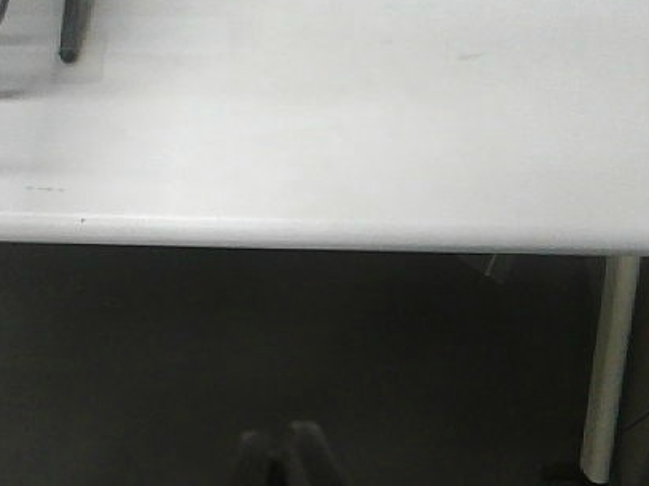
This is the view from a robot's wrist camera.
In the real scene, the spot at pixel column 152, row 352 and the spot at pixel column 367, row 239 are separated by 79.5 centimeters, point to point.
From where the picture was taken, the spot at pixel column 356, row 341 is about 118.5 centimeters away.
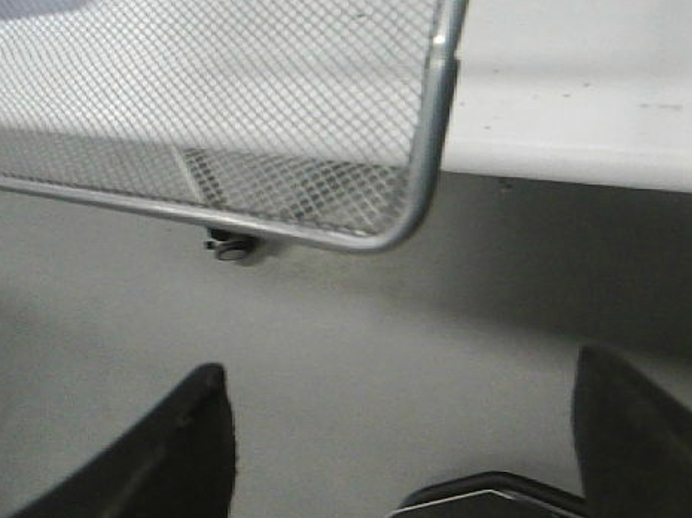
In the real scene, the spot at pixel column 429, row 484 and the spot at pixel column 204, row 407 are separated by 104.4 centimeters, point to point.
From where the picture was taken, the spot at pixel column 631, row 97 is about 25.3 centimeters away.
